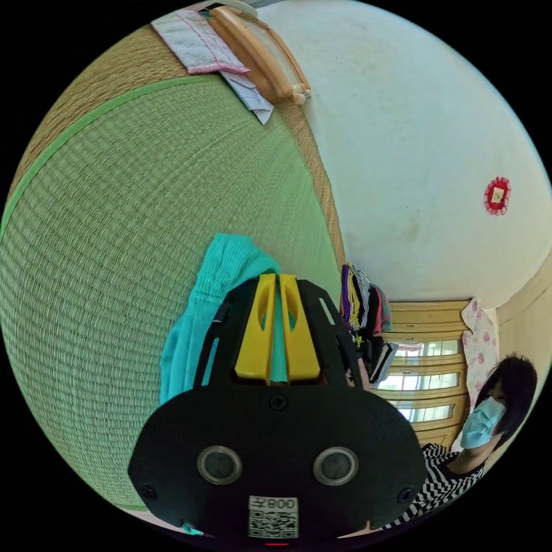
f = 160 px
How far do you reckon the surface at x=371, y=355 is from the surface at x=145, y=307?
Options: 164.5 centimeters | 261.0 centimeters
164.5 centimeters
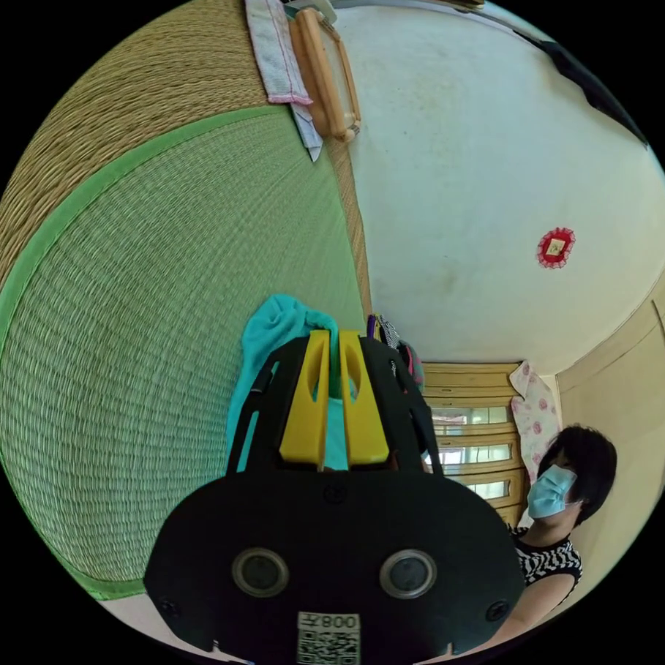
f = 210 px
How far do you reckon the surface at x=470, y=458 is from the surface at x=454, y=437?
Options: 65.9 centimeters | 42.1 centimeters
42.1 centimeters
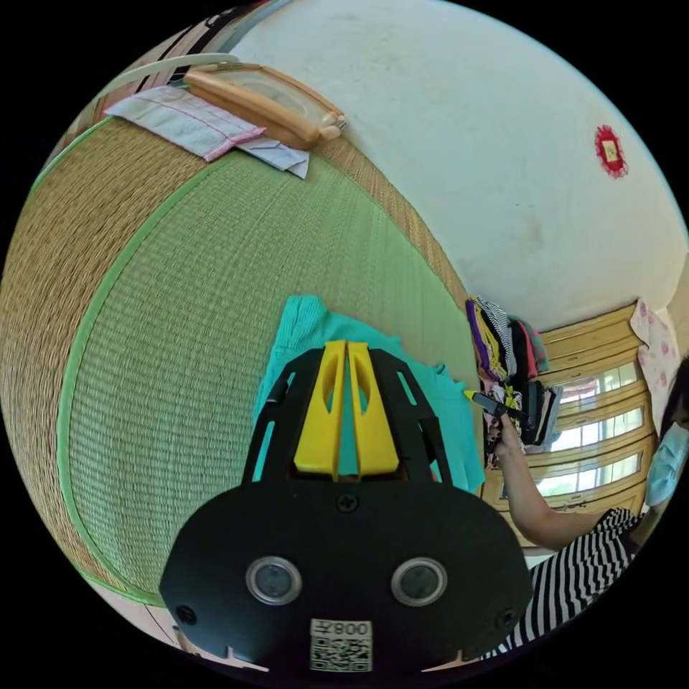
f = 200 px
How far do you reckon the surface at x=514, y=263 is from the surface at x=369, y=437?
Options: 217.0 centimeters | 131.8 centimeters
131.8 centimeters
